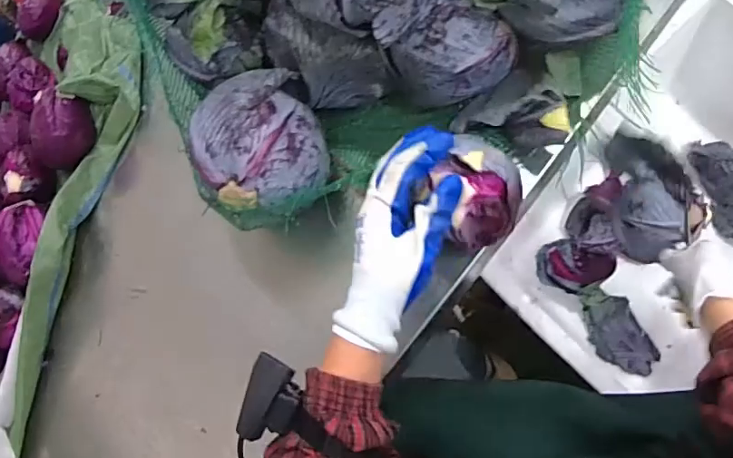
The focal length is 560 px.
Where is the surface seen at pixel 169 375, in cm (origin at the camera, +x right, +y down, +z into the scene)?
(-23.9, 17.4, 61.4)

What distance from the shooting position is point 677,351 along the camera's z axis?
0.853m

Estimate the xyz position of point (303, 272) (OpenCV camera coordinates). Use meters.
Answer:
(-0.067, 0.046, 0.582)

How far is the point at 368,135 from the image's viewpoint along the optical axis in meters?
0.574

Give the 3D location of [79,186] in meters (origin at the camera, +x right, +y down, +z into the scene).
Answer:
(-0.420, -0.039, 0.726)

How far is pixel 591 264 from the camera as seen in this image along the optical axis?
3.056ft

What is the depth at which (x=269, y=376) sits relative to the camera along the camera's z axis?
42.4 cm

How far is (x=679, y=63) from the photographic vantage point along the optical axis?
837mm

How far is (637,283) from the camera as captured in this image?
913mm

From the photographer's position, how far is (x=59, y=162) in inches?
27.52

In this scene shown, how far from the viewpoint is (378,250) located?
42.3 centimetres

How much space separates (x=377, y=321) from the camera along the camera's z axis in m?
0.425
